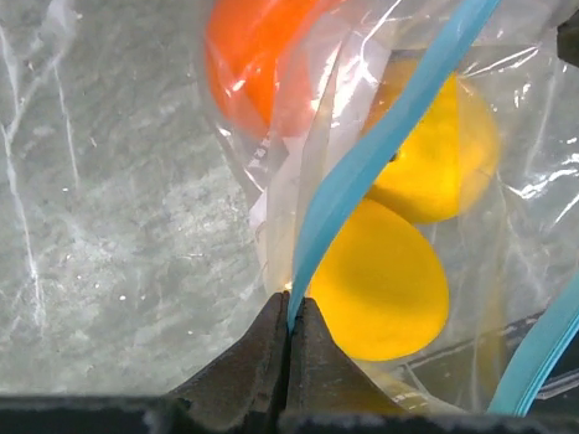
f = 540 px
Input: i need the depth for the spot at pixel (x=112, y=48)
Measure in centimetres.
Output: 25.8 cm.
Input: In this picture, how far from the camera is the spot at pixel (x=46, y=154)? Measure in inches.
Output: 10.7 in.
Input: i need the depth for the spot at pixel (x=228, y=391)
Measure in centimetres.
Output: 8.1 cm.
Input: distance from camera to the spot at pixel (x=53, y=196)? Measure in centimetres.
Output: 27.9 cm.
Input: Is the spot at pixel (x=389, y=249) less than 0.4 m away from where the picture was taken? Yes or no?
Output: Yes.
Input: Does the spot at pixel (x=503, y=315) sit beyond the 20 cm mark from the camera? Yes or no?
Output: Yes.
